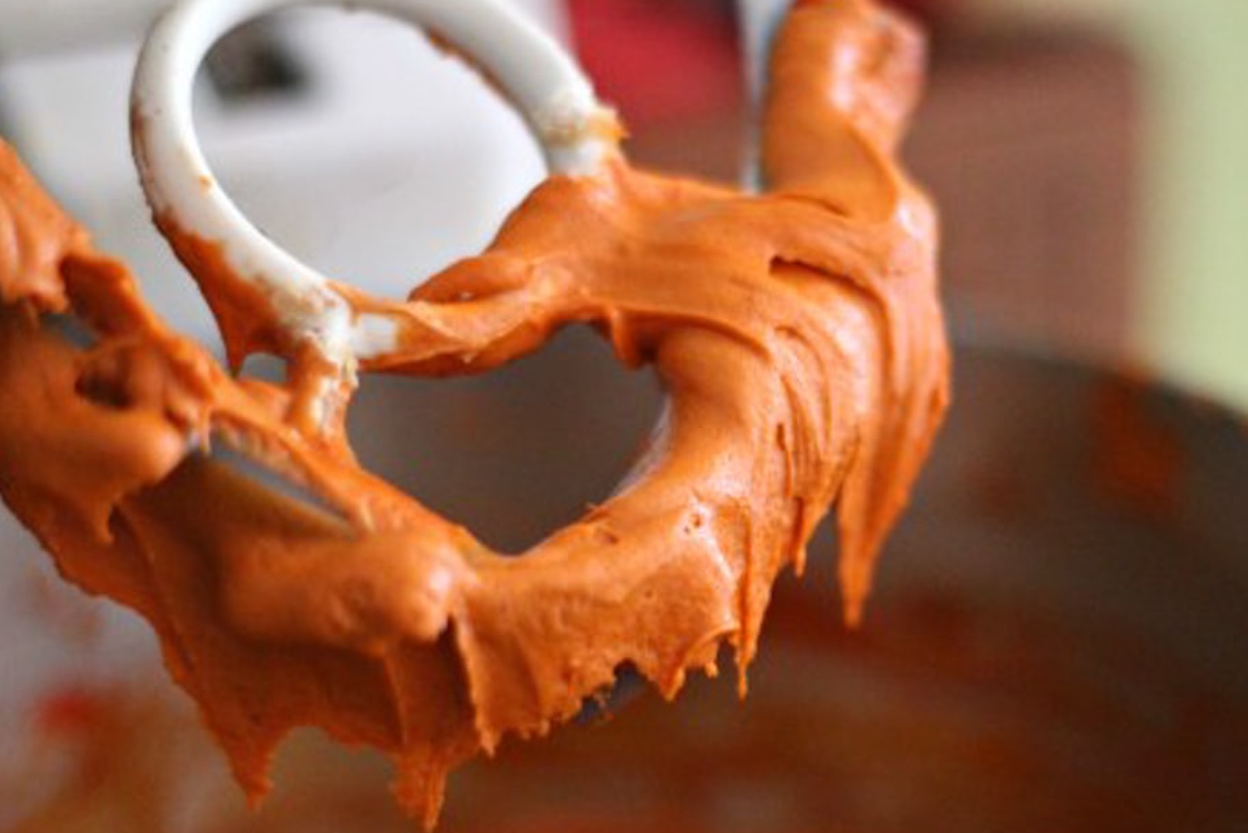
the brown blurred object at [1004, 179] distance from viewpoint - 915 millimetres.
